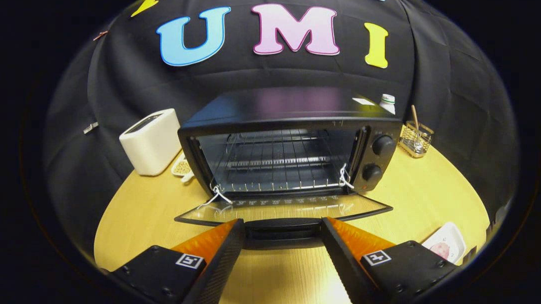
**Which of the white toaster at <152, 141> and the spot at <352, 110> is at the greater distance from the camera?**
the white toaster at <152, 141>

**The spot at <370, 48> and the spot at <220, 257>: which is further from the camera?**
the spot at <370, 48>

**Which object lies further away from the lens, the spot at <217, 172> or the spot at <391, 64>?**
the spot at <391, 64>

